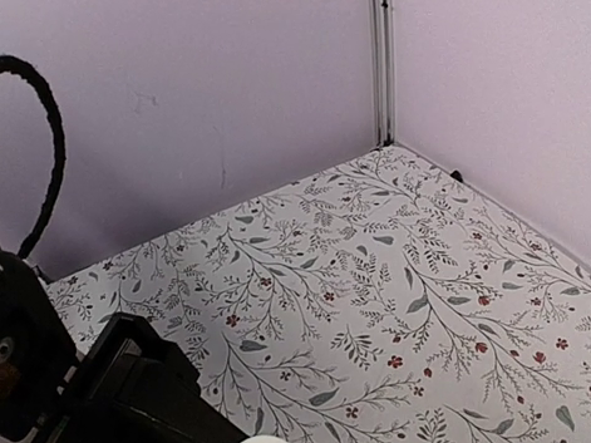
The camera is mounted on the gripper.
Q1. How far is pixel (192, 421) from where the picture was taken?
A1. 12.3 cm.

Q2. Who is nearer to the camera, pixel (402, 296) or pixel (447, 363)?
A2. Pixel (447, 363).

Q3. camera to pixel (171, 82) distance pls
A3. 63.3 cm.

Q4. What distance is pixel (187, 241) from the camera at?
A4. 66.5 cm.

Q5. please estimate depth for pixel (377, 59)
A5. 79.2 cm.

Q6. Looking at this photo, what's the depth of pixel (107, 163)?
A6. 64.1 cm.

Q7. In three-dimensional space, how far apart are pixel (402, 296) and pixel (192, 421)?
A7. 44.0 cm.

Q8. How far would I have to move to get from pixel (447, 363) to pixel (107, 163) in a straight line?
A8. 57.3 cm.

